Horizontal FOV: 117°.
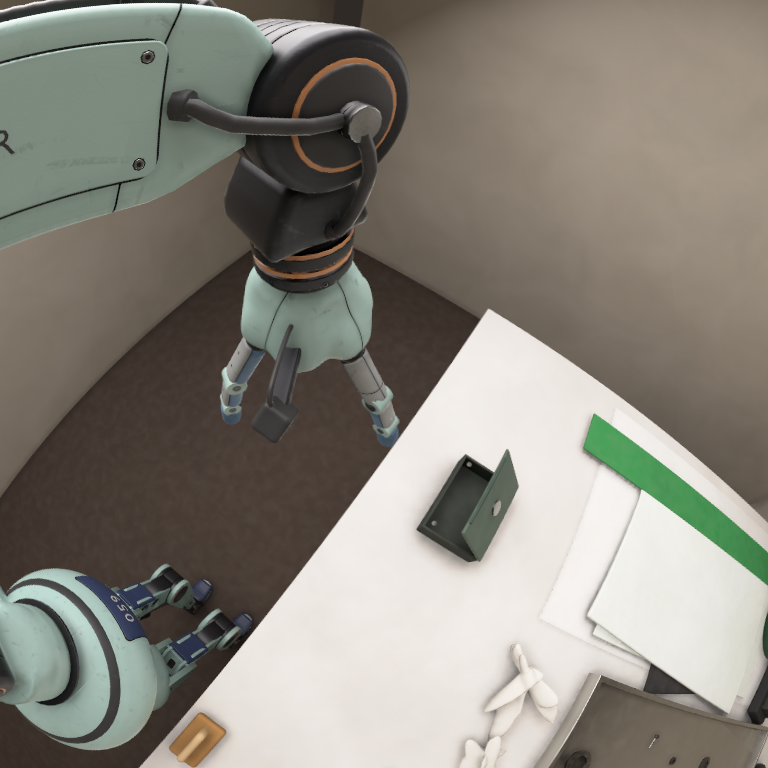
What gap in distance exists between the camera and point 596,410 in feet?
3.007

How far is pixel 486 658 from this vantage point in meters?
0.583

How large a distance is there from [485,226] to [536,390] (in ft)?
3.279

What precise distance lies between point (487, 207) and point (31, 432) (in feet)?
7.794

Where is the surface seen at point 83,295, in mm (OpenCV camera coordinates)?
(-1272, -375, 1198)

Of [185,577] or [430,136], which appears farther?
[430,136]

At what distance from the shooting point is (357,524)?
27.45 inches

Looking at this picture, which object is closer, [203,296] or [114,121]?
[114,121]

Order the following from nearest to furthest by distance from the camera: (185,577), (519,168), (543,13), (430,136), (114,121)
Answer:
(114,121) → (543,13) → (185,577) → (519,168) → (430,136)

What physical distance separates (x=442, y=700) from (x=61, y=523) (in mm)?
1655

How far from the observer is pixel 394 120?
0.426 feet

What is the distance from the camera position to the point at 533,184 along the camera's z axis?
4.256 ft

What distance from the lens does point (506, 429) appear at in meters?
0.849

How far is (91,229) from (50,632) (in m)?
1.416

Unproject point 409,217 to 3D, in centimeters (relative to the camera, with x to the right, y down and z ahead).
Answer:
(13.1, -85.3, 178.8)

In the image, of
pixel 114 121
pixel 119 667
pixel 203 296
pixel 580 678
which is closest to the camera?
pixel 114 121

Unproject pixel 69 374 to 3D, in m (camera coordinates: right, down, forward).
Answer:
(-1.462, -0.044, 1.312)

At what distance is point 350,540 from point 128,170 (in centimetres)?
70.1

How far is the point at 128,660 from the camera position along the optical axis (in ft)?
1.186

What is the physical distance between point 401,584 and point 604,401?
0.739 metres

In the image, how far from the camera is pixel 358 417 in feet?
5.332

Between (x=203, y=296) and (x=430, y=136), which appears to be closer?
(x=430, y=136)

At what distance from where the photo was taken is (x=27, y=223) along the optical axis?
0.067 meters
